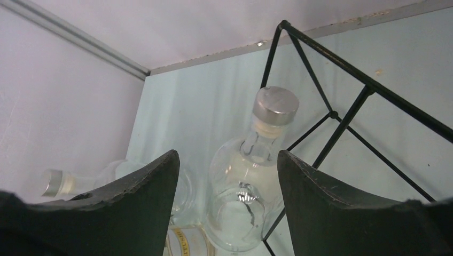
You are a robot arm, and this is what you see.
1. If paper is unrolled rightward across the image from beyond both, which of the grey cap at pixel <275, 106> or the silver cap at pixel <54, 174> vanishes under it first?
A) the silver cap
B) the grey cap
A
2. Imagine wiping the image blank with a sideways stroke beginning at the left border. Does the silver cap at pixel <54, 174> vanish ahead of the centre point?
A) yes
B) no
A
